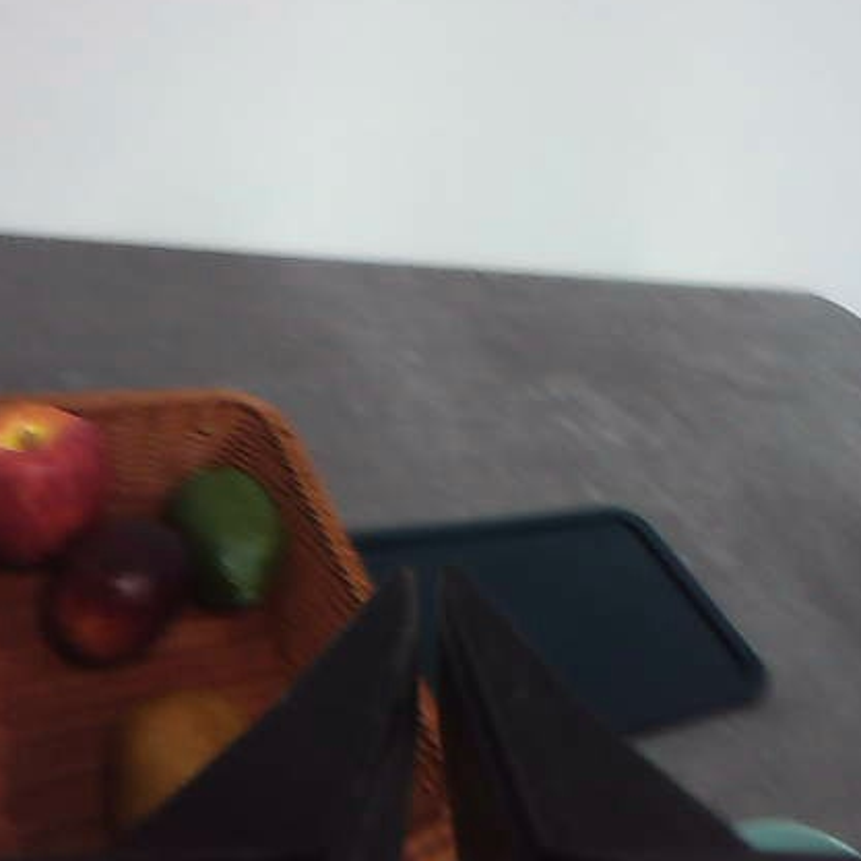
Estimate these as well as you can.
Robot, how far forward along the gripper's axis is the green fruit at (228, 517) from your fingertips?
12in
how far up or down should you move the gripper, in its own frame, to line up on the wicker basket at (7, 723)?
down: 8in
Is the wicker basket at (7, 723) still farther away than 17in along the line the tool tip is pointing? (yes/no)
no
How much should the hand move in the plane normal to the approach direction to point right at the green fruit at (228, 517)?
left: 4in, down: 6in
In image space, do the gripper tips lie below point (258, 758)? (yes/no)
no
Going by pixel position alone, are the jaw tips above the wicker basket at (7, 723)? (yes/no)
yes
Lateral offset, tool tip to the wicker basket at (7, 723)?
left: 7in
